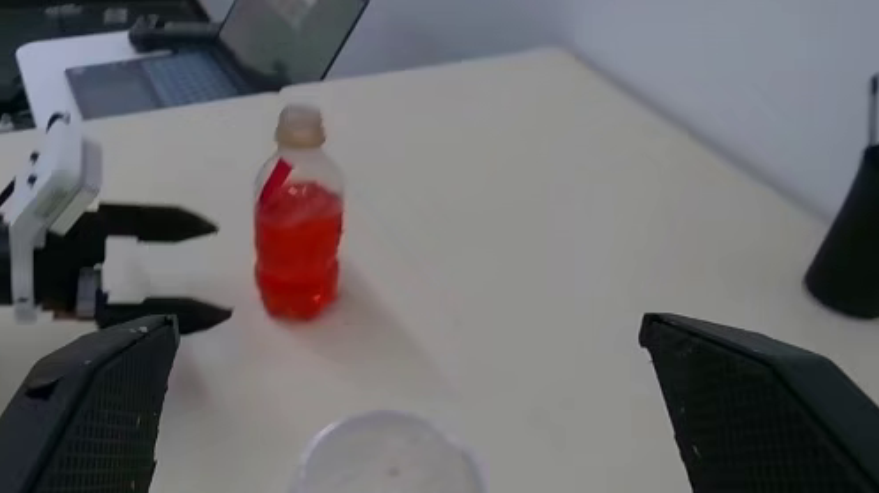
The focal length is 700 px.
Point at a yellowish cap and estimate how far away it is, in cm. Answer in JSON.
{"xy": [299, 131], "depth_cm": 42.3}
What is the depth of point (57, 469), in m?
0.065
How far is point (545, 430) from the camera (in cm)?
44.7
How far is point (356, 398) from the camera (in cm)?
45.6
